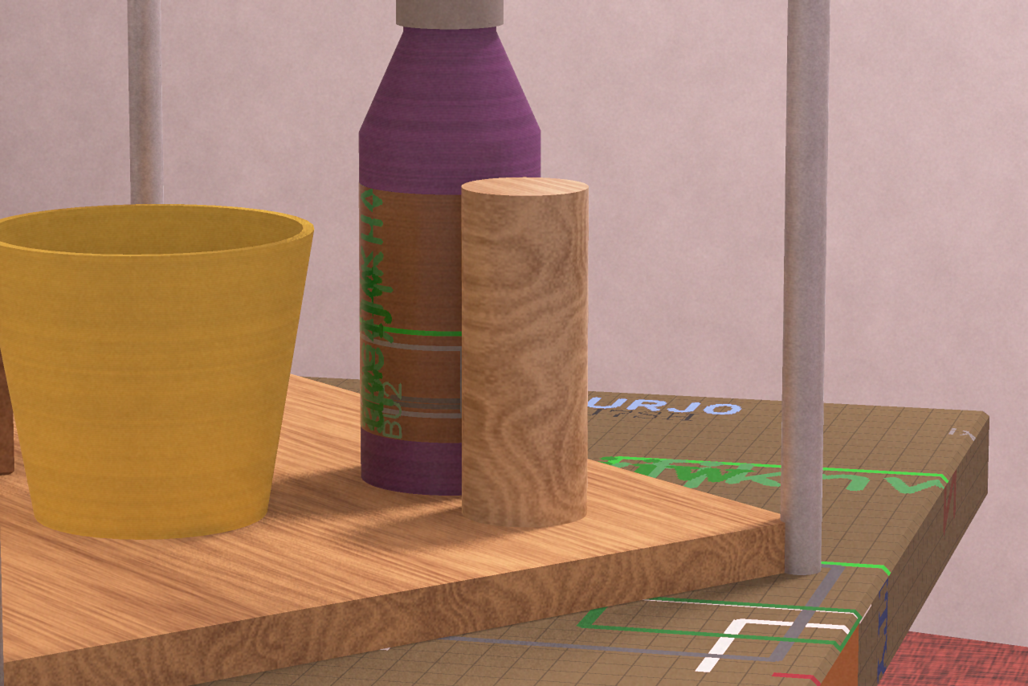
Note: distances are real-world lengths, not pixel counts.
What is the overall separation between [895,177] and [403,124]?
7.684ft

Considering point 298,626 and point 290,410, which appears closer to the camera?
point 298,626

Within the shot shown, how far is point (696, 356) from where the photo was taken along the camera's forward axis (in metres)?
3.48

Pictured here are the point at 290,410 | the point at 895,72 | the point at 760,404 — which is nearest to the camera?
the point at 290,410

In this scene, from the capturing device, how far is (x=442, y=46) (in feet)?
3.43

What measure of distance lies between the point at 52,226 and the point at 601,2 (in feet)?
8.00

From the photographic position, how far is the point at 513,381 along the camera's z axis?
39.92 inches

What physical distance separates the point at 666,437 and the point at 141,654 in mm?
325

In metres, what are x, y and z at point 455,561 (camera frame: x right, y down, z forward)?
(-0.015, 0.057, 0.983)

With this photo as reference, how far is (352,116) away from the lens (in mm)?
3612

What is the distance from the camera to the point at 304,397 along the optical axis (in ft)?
3.91

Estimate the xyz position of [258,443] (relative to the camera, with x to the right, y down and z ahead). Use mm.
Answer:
(-68, 27, 1016)

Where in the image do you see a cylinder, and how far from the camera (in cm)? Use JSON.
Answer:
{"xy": [524, 351], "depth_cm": 101.2}

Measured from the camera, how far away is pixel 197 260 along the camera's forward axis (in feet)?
3.23

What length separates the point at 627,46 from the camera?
3.46 meters

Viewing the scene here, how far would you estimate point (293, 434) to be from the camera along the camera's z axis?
3.735 ft

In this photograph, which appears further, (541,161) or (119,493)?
(541,161)

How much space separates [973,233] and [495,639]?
240.8 cm
